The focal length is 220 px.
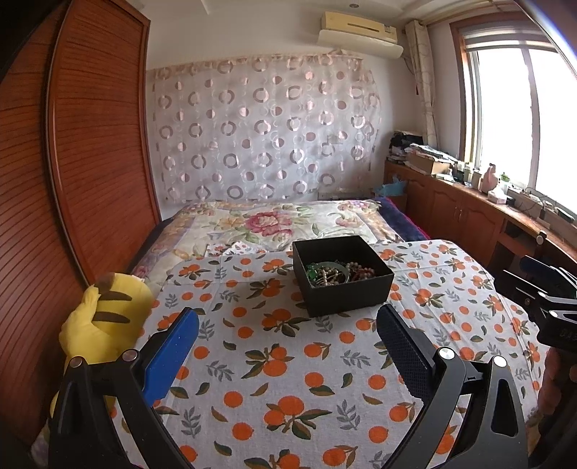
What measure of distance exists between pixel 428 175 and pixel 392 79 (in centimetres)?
120.0

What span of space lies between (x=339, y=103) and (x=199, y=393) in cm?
229.5

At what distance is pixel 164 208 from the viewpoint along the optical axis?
2078 mm

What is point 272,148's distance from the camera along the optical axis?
197.0 centimetres

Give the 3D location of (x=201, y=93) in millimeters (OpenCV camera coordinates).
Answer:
(-809, -1420, 1607)

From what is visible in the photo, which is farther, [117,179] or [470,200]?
[470,200]

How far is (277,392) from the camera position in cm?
20.4

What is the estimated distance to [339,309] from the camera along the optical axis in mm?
303

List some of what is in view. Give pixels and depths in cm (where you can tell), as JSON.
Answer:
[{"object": "yellow plush toy", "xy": [105, 318], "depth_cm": 36.2}, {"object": "black box", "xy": [343, 289], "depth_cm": 28.3}, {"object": "wooden wardrobe", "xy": [90, 144]}, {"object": "orange-print cloth", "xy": [281, 379], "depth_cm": 21.9}]

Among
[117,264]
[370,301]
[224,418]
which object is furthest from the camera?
[117,264]

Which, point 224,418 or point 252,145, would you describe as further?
point 252,145

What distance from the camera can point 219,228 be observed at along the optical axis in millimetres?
1185

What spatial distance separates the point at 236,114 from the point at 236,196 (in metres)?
0.820

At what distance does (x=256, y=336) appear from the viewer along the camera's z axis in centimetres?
27.6

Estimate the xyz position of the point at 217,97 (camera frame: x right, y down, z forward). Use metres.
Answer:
(-0.658, -1.376, 1.652)

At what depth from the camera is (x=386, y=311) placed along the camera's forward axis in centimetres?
9.5

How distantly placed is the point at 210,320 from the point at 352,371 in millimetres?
207

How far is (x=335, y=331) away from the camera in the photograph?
0.279m
